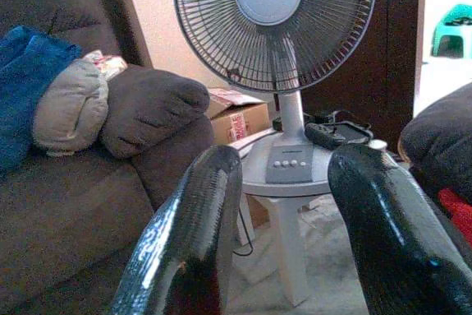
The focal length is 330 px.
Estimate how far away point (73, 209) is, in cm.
73.5
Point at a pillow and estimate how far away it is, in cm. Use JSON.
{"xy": [71, 109], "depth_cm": 79.8}
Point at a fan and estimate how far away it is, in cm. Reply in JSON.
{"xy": [274, 12], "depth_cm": 52.8}
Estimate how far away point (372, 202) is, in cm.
7.0
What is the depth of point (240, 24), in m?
0.56
